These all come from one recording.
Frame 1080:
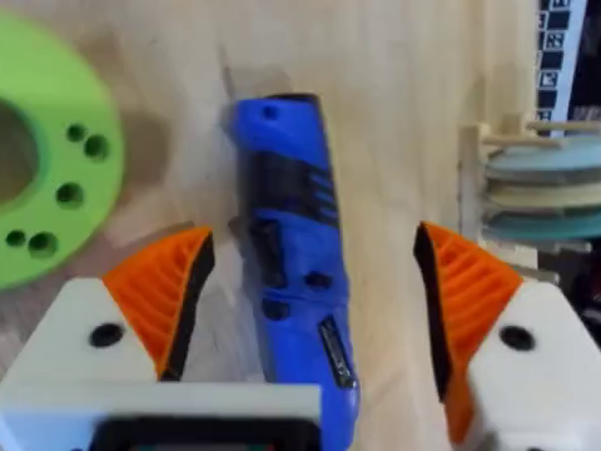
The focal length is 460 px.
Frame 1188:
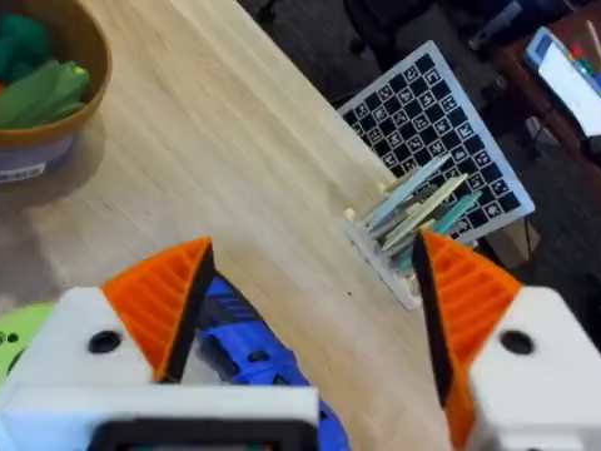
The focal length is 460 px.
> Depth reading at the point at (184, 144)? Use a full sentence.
The estimated depth of the point at (184, 144) from the camera is 43.4 cm.
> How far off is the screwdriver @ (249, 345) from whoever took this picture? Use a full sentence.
From where the picture was taken, the screwdriver @ (249, 345) is about 34.3 cm away.
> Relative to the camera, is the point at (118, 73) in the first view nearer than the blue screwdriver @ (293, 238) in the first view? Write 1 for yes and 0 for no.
1
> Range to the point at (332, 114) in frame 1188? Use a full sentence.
By my estimate, the point at (332, 114) in frame 1188 is 56.2 cm from the camera.
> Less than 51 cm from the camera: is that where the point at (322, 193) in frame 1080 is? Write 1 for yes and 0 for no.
1
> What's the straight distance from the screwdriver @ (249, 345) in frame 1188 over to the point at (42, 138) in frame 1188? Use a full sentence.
The real-world distance between the screwdriver @ (249, 345) in frame 1188 and the point at (42, 138) in frame 1188 is approximately 19.7 cm.
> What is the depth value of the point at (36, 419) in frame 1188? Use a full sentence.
The distance from the camera to the point at (36, 419) in frame 1188 is 9.7 cm.
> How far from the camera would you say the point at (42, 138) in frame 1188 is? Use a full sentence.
The point at (42, 138) in frame 1188 sits 27.6 cm from the camera.
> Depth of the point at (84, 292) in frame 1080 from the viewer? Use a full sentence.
The point at (84, 292) in frame 1080 has a depth from the camera of 16.5 cm.
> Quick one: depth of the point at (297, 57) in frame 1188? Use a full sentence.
The camera sees the point at (297, 57) in frame 1188 at a depth of 194.9 cm.
